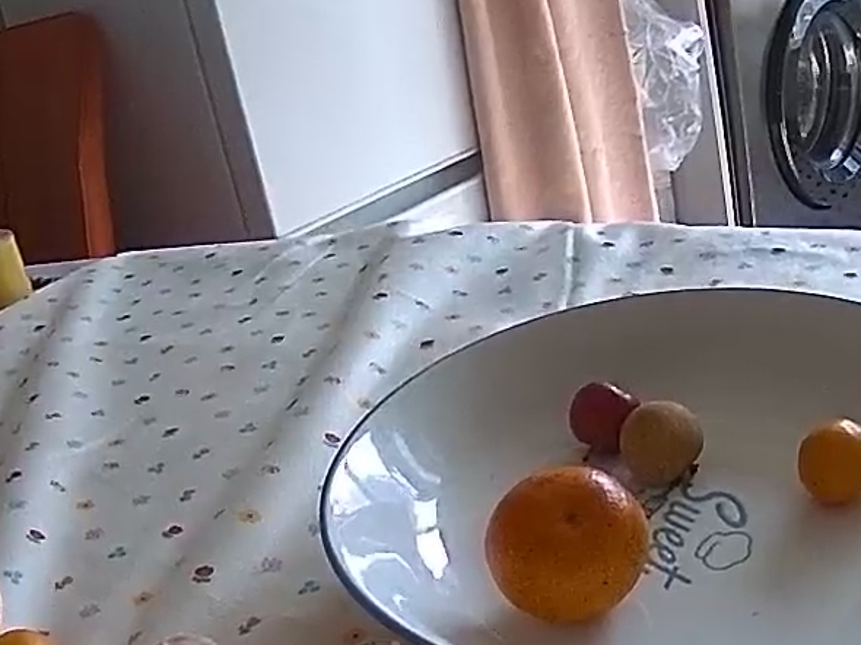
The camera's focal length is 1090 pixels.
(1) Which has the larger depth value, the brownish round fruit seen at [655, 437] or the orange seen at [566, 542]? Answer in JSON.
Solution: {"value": "brownish round fruit"}
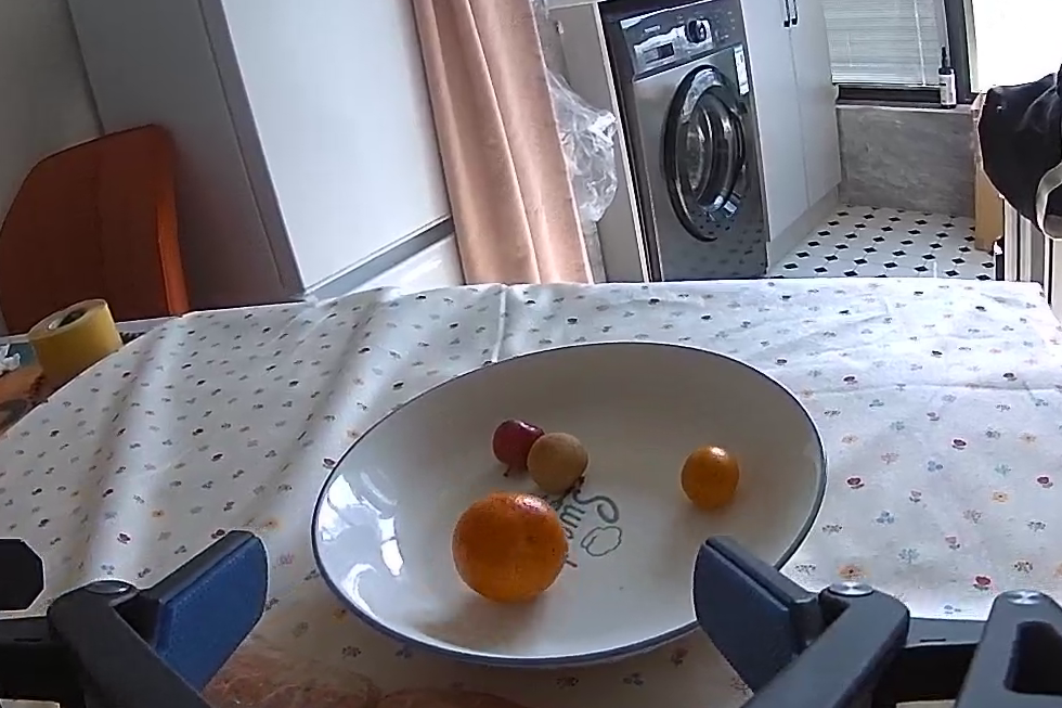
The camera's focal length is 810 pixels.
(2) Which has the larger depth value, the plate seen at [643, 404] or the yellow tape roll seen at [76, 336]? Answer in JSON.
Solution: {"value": "yellow tape roll"}
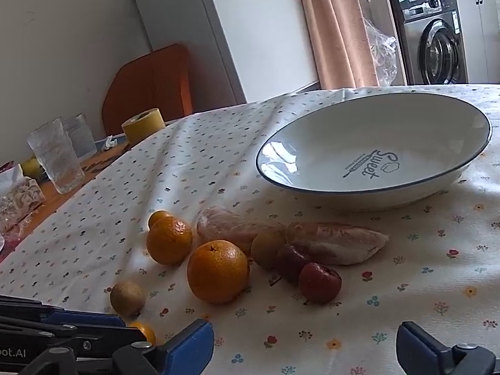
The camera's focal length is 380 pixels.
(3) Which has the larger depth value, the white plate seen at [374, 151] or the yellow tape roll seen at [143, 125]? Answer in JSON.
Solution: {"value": "yellow tape roll"}
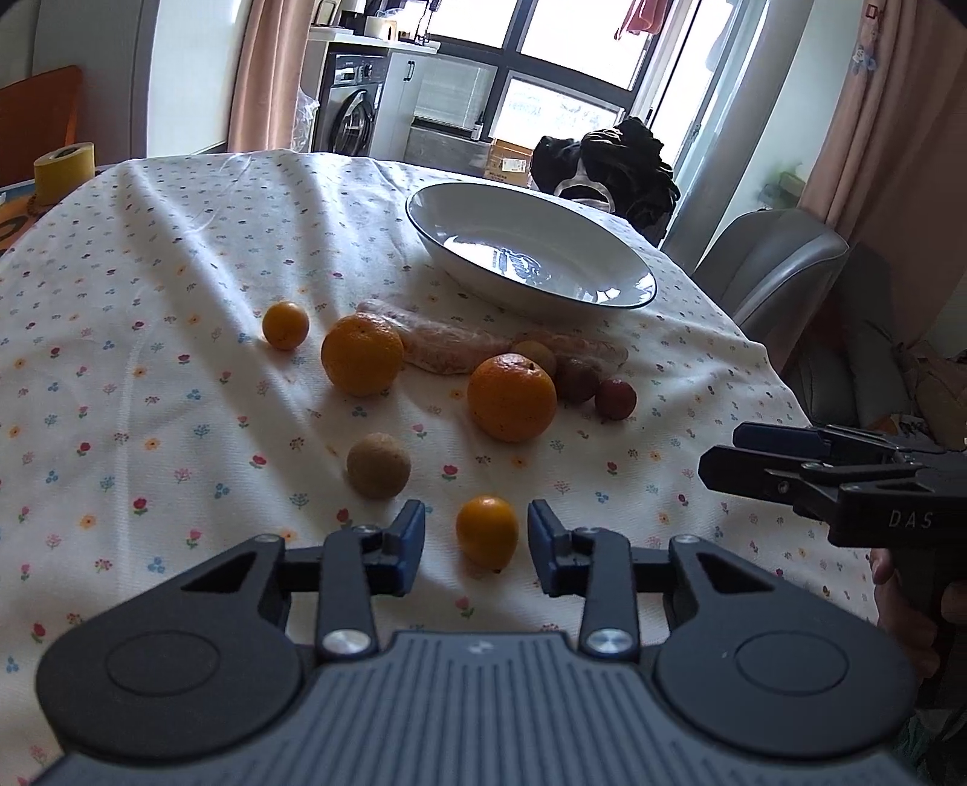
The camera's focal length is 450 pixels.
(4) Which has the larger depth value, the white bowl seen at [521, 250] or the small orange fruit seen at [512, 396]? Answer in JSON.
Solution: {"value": "white bowl"}
